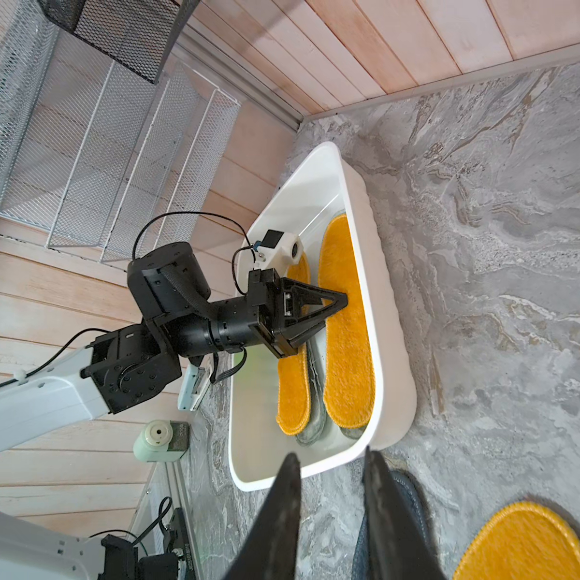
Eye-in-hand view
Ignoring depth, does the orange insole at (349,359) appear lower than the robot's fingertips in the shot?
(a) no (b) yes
a

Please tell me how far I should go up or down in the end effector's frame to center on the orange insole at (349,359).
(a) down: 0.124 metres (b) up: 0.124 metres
a

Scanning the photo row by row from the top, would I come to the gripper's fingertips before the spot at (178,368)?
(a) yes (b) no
b

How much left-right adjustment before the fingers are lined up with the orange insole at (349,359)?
Right: 0.012 metres

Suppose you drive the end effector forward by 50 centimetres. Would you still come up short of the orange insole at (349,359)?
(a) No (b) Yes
a

